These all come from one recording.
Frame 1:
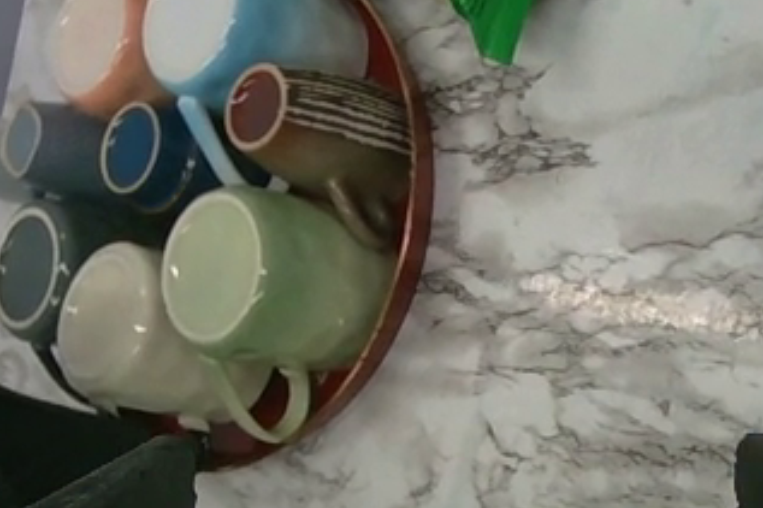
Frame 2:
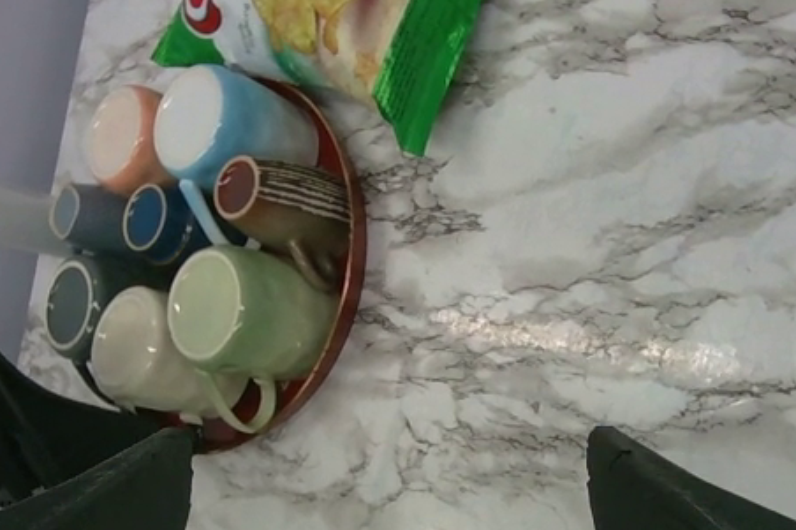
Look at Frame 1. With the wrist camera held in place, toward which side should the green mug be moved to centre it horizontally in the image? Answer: right
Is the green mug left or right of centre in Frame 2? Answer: left
